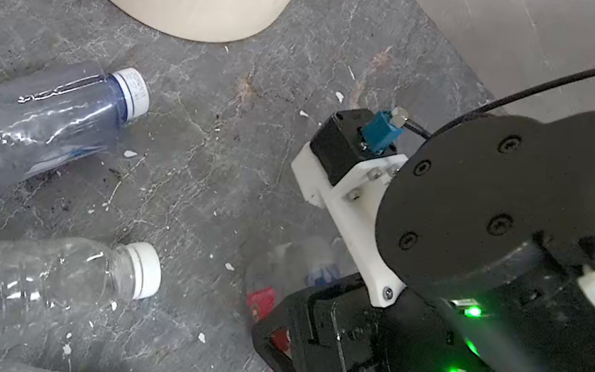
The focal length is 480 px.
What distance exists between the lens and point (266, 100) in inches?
16.20

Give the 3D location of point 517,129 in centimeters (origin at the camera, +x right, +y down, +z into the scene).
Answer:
(6.1, -1.5, 15.3)

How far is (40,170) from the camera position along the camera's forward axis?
10.61 inches

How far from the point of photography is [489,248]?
135 millimetres

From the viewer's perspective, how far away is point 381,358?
0.24 meters

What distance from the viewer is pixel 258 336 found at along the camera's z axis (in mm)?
306

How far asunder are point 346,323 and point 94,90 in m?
0.19

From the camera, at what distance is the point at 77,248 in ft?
0.80

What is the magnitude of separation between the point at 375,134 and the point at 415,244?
0.11m

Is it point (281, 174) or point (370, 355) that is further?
point (281, 174)

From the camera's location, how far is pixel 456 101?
0.53 metres

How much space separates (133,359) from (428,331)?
6.86 inches

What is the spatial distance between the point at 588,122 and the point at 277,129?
0.929 feet

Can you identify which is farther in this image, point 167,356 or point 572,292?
point 167,356

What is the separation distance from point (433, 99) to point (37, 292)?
0.41 m

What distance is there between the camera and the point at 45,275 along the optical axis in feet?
0.75

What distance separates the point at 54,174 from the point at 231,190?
0.13m

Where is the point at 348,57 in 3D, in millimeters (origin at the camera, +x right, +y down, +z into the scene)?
(45, -118, 481)

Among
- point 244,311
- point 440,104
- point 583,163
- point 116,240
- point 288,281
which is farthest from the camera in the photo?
point 440,104

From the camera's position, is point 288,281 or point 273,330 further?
point 288,281

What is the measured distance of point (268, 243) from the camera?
1.184 feet

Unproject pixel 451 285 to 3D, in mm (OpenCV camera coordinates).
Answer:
(39, 25, 138)

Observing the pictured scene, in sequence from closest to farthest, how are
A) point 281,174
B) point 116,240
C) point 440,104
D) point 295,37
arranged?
point 116,240, point 281,174, point 295,37, point 440,104
